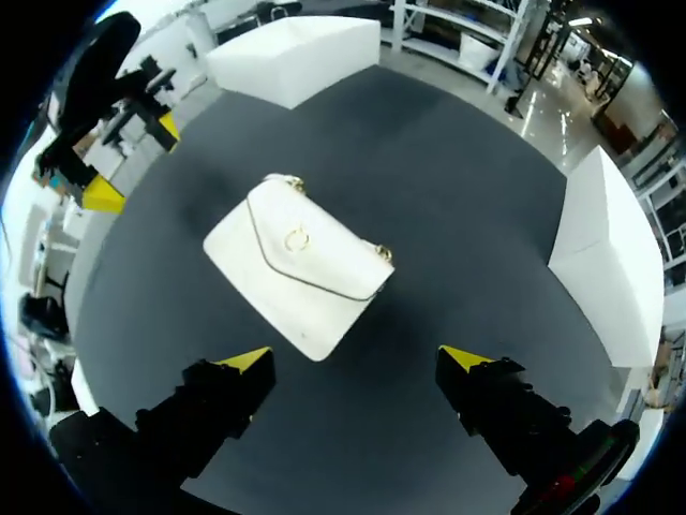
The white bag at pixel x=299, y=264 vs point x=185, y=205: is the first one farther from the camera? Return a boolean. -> False
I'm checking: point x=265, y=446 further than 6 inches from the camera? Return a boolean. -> True
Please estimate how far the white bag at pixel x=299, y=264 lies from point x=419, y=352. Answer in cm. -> ~17.6 centimeters
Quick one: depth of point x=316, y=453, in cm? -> 22.4 centimeters.
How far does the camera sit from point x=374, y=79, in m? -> It's roughly 0.407 meters from the lens.
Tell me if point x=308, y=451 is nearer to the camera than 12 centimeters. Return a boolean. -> False
